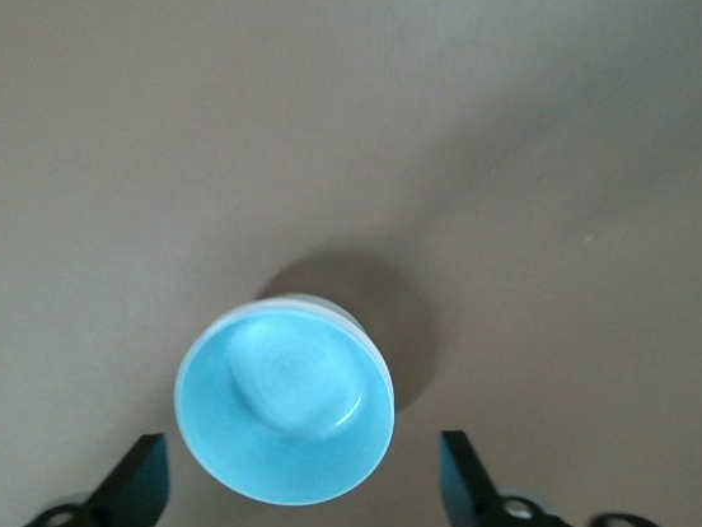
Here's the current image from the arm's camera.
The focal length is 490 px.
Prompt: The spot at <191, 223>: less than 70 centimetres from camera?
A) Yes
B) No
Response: A

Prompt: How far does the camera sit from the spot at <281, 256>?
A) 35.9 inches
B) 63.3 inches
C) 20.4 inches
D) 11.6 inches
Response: D

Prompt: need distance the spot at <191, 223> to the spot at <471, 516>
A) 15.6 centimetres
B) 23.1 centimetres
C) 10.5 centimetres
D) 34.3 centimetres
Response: B

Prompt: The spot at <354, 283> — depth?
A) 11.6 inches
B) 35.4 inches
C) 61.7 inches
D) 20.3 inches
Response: A

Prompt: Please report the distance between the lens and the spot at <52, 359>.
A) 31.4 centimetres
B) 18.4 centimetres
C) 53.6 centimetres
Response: A

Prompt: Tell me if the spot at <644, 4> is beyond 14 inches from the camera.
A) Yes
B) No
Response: B

